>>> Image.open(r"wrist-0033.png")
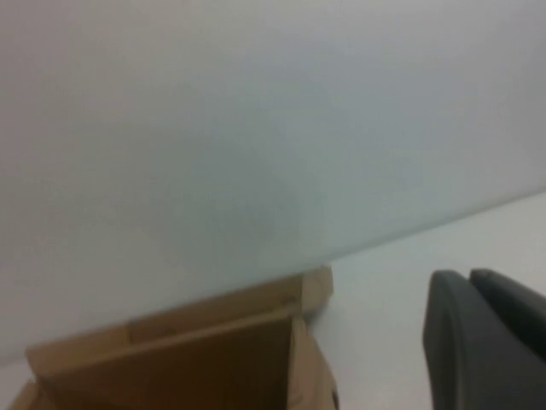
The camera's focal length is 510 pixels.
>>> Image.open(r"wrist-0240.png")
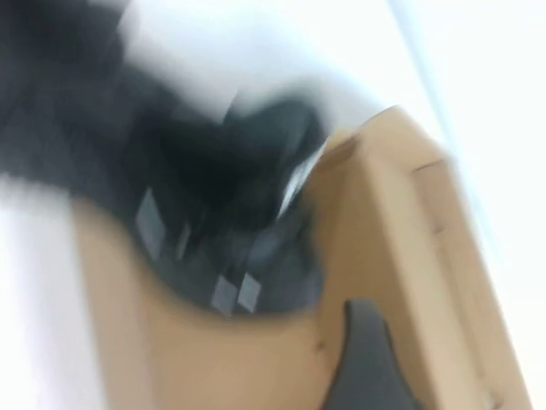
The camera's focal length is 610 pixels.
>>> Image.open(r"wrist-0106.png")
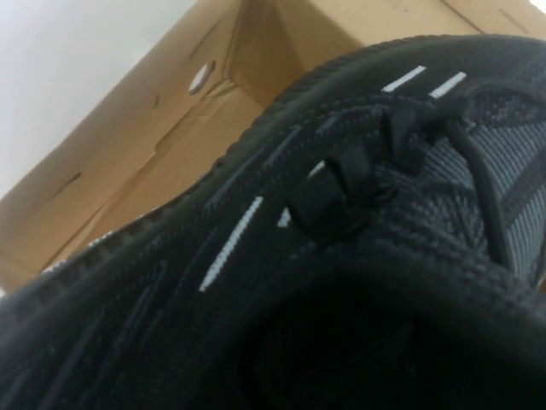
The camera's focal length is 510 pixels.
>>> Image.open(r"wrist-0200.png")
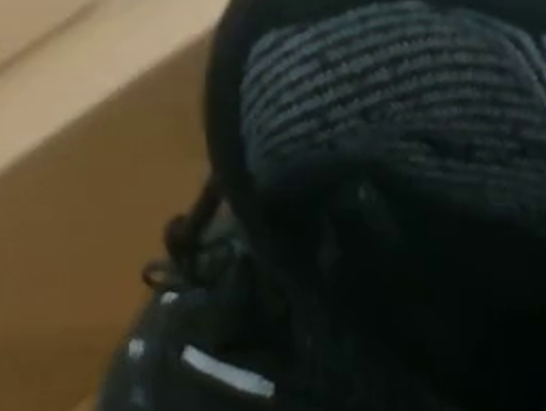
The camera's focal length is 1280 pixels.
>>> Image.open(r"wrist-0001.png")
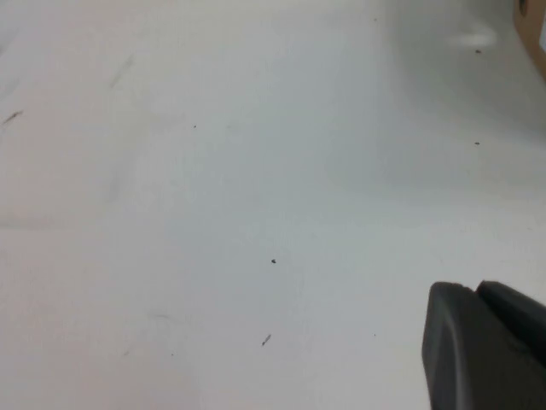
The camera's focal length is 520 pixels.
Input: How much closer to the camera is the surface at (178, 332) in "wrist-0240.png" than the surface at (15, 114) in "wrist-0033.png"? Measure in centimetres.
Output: 18.7 centimetres.
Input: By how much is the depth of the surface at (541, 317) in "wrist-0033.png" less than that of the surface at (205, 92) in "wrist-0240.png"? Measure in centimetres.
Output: 51.0 centimetres.
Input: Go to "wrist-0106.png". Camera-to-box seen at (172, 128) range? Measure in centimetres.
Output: 36.4 centimetres.
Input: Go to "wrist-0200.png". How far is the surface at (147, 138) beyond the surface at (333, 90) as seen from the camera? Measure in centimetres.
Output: 29.6 centimetres.
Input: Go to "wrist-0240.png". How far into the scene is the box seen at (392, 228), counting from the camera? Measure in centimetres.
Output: 48.9 centimetres.
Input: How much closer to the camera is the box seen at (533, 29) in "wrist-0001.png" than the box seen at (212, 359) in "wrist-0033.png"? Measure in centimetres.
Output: 11.8 centimetres.
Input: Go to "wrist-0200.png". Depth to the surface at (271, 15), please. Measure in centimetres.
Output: 15.1 centimetres.
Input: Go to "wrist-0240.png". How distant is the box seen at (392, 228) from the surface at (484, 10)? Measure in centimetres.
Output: 32.5 centimetres.
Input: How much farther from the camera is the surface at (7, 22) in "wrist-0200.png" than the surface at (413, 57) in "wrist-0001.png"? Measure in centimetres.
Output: 14.7 centimetres.
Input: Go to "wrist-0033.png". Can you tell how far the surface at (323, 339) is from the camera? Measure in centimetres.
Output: 65.2 centimetres.
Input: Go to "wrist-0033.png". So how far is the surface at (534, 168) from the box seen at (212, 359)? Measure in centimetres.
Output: 51.9 centimetres.
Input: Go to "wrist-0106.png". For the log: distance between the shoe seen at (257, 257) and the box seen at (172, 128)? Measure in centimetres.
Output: 28.0 centimetres.
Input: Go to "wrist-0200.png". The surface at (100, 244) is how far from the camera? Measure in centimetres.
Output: 46.2 centimetres.
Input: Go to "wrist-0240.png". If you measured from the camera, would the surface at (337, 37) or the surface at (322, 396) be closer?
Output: The surface at (322, 396).
